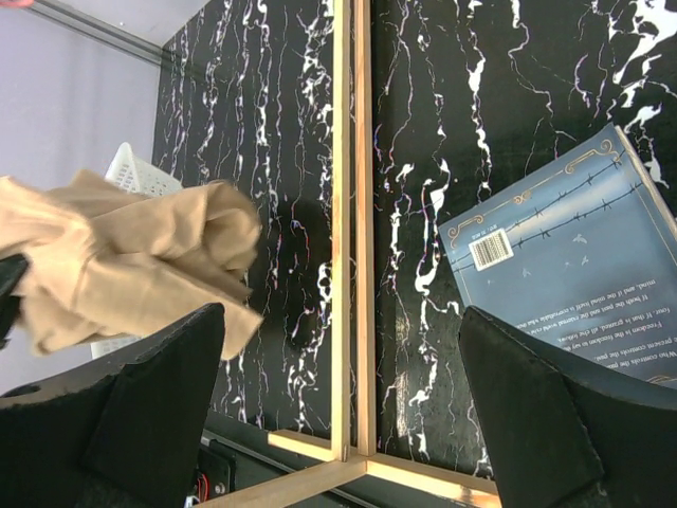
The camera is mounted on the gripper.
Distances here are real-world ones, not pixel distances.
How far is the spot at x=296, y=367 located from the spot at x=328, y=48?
As the crow flies, the spot at x=296, y=367 to the spot at x=328, y=48 is 38.4 cm.
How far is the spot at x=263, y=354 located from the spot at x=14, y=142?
As the crow flies, the spot at x=263, y=354 to the spot at x=14, y=142 is 60.7 cm.
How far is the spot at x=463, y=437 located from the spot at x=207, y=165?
As the crow flies, the spot at x=463, y=437 to the spot at x=207, y=165 is 56.2 cm.
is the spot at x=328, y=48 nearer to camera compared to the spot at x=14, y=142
yes
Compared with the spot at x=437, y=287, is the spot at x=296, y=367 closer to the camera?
no
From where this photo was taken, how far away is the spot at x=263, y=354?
In camera coordinates, the spot at x=263, y=354 has a depth of 52.5 cm.
